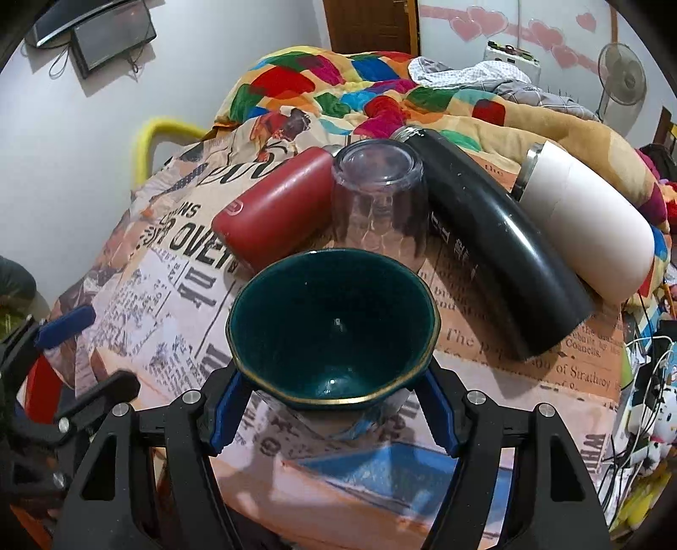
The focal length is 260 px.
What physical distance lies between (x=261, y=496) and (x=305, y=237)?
0.190 m

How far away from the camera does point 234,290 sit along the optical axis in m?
0.205

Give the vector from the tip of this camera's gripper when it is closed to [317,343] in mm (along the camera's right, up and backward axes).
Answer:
(-7, 6, 4)

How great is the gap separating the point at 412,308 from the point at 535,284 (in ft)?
0.251

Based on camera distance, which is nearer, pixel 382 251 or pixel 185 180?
pixel 382 251

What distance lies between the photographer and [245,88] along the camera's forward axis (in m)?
0.543

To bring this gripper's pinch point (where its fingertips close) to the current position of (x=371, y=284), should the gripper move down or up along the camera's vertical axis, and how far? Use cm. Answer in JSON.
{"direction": "up", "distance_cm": 3.5}

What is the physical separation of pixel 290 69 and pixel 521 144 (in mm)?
595

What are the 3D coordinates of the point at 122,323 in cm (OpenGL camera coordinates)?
(-22.6, -4.7, -21.5)

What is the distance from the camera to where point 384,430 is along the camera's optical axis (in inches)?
5.29

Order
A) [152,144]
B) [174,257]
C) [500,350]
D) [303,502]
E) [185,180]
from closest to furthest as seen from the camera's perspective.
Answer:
[303,502] → [500,350] → [174,257] → [185,180] → [152,144]

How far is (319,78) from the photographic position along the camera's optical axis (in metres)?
0.555

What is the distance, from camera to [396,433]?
0.132m

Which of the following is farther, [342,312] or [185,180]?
[185,180]

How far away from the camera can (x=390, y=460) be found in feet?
0.407

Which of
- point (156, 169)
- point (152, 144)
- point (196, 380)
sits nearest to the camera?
point (196, 380)

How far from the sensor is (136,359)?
0.189 meters

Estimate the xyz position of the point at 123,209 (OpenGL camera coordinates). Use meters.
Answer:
(-0.941, 0.319, -0.882)

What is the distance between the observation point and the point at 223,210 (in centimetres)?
17.1

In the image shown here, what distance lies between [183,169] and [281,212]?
53.6 centimetres

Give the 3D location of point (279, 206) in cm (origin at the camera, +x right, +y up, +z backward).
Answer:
(-3.5, 5.0, -17.1)

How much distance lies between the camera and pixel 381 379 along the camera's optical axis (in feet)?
0.394

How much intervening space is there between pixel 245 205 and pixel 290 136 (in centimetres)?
31.2

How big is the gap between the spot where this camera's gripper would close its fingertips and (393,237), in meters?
0.074

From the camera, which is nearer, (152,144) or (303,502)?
(303,502)

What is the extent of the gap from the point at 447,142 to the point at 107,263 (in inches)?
21.66

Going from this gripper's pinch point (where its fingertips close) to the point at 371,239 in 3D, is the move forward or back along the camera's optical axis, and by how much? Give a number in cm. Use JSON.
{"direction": "forward", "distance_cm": 2.4}
